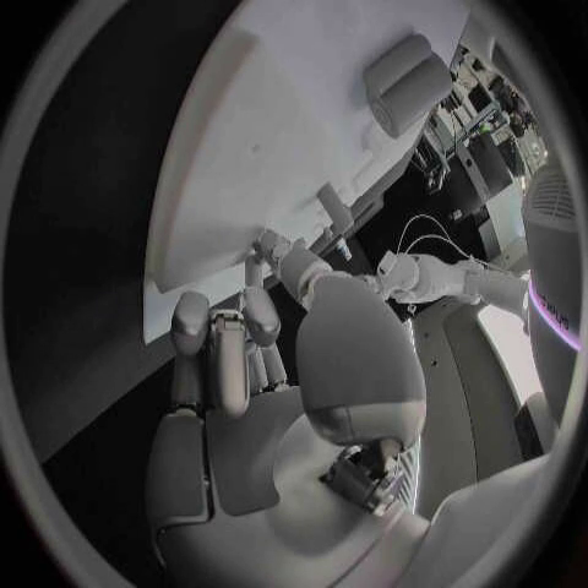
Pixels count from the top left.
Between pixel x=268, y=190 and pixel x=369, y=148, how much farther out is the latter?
Pixel x=369, y=148 is 5.0 cm farther back.

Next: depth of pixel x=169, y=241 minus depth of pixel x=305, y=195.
That's about -6.3 cm.

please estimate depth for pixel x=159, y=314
The camera is 11.7 cm from pixel x=159, y=314.

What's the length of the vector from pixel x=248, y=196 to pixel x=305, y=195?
My estimate is 6.1 cm.

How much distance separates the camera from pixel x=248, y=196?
The depth is 7.7 cm.

